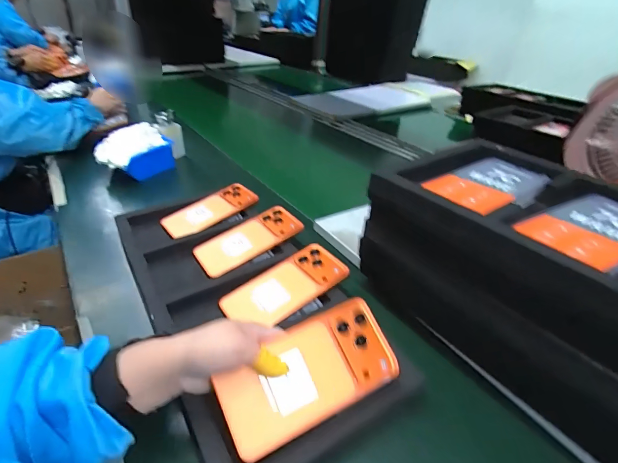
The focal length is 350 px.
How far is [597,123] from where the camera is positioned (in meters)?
0.69

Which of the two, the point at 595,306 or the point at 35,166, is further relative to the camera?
the point at 35,166

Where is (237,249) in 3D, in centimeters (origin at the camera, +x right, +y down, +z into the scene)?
(-11.1, 2.7, 52.7)

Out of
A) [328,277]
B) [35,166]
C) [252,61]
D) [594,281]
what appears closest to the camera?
[594,281]

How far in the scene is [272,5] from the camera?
2444mm

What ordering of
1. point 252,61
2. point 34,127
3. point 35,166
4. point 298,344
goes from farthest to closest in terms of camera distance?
point 252,61
point 35,166
point 34,127
point 298,344

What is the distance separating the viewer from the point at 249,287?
45.8 centimetres

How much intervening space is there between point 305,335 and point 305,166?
1.22m

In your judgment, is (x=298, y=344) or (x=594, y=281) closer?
(x=594, y=281)

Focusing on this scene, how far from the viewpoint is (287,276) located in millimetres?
469

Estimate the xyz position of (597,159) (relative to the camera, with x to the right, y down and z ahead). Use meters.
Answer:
(0.532, -0.136, 0.692)

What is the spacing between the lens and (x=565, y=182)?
0.41 metres

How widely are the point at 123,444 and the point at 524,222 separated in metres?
0.40

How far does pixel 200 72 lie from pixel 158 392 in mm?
1763

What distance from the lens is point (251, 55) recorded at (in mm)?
2186

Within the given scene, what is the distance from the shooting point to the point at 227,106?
150.4 cm

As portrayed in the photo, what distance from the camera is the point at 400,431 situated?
0.35 m

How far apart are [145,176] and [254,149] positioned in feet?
2.92

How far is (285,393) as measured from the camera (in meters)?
0.30

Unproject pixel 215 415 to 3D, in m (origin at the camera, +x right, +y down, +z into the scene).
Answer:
(-0.083, 0.160, 0.305)

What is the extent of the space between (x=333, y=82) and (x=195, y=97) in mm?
688

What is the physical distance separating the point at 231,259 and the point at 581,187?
17.26 inches

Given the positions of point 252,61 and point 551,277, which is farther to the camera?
point 252,61
